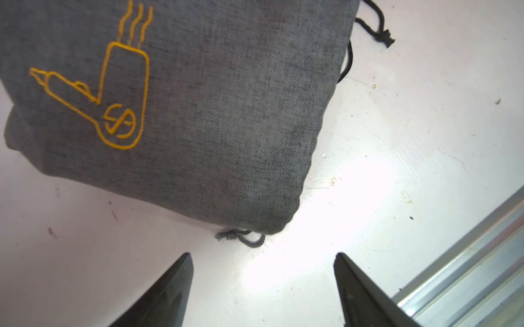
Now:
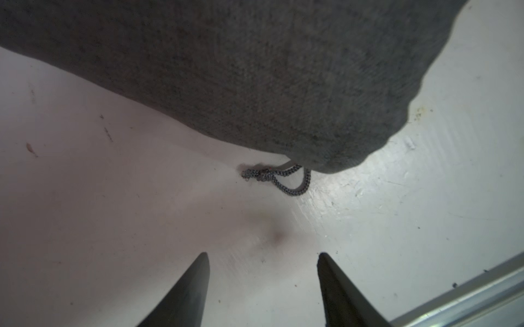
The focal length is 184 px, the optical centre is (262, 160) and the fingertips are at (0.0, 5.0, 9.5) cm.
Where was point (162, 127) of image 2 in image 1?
[156, 208]
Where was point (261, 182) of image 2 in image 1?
[230, 240]
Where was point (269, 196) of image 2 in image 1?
[237, 250]
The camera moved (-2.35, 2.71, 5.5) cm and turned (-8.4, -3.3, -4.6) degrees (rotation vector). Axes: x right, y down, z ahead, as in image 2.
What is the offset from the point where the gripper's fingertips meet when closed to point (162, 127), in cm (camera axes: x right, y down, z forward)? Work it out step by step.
Match in image 1: (156, 208)
Lens distortion: small, but non-square pixels can throw off triangulation
Depth by eye ≈ 12.1 cm
Right of the camera ≈ -6.6 cm
Down from the camera ≈ -2.0 cm
Offset = (right, down, depth) - fingertips = (-6.6, -2.0, 12.1) - (0.0, 5.0, 9.5) = (-6.6, -7.0, 2.6) cm
Between the fingers? no
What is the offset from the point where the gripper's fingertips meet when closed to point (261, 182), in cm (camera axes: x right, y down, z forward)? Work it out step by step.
Match in image 1: (230, 240)
Lens distortion: small, but non-square pixels can throw off triangulation
Depth by eye ≈ 12.4 cm
Right of the camera = (x - centre x) * depth / focal length = (261 - 262) * 12.4 / 184 = -0.1 cm
Down from the camera = (y - centre y) * depth / focal length = (182 - 160) * 12.4 / 184 = 1.5 cm
Offset = (right, down, depth) - fingertips = (-0.1, 1.5, 12.4) - (0.0, 5.0, 9.5) = (-0.1, -3.5, 2.9) cm
Between the fingers? no
